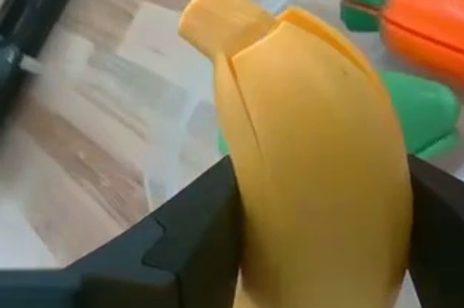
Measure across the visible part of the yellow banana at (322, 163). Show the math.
Actual size ≈ 2.9 cm
Edges: (236, 176), (405, 152)
Size in the image = √((405 − 236)² + (176 − 152)²) = 171 px
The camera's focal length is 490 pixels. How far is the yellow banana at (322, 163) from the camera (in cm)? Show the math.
Depth = focal length × actual size / size in the image = 490 × 2.9 / 171 = 8.3 cm
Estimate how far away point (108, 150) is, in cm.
31.2
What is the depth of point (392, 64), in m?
0.211
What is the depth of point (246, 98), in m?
0.077
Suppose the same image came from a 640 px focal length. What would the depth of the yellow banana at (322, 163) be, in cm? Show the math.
Depth = focal length × actual size / size in the image = 640 × 2.9 / 171 = 10.9 cm
